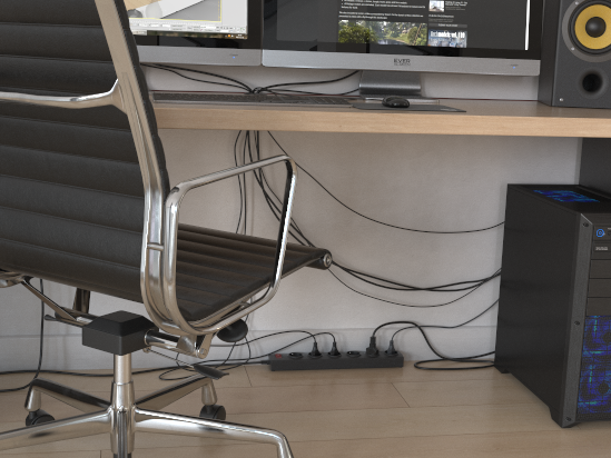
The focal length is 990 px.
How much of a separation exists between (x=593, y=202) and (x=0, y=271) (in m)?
1.40

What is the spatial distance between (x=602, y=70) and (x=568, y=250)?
0.50m

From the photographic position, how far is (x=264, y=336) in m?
2.70

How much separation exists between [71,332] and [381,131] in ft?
3.55

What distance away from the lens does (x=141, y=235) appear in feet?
5.44

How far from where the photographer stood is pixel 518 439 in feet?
7.51

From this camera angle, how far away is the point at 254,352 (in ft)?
8.99

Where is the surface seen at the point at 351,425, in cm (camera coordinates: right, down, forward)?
(11, 47, 234)

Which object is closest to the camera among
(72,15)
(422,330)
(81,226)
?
(72,15)

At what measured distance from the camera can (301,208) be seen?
2.70 m

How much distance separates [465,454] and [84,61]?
121cm

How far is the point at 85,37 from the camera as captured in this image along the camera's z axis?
1.58 metres

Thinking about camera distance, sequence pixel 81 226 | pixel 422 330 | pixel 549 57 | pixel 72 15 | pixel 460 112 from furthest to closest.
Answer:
pixel 422 330
pixel 549 57
pixel 460 112
pixel 81 226
pixel 72 15

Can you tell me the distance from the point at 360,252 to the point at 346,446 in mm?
681

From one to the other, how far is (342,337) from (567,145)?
84 centimetres

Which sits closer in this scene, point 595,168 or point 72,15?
point 72,15

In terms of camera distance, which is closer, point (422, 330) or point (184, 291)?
point (184, 291)

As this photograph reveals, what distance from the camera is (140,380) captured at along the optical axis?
8.51ft

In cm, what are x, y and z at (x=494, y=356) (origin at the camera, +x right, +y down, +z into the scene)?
(55, 37, 287)

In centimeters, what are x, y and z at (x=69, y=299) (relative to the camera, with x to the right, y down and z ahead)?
(-63, 19, 263)

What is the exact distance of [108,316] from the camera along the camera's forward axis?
6.29 ft

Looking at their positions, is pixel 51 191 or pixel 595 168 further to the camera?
pixel 595 168

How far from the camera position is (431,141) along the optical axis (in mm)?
2725
